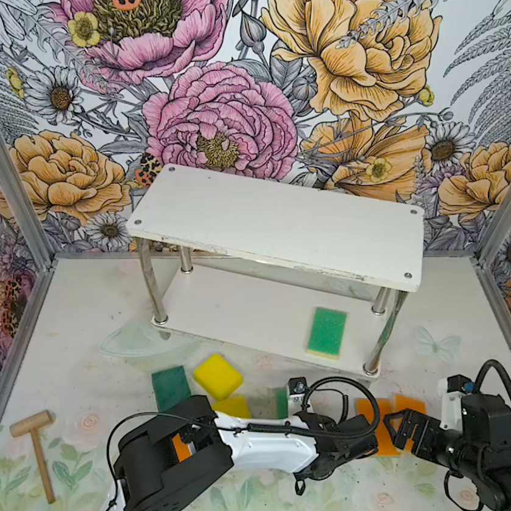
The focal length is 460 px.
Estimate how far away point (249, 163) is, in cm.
107.6
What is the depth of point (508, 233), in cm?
119.7
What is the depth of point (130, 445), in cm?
52.5
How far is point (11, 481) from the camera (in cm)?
86.2
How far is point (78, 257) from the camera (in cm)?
129.3
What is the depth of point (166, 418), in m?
0.531
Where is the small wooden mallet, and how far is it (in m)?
(20, 426), 0.910 m
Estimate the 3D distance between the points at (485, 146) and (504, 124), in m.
0.058
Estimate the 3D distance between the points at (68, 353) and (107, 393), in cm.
15.0
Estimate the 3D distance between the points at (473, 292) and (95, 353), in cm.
95.0
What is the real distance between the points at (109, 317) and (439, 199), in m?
0.873
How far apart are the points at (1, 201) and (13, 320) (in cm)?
28.4
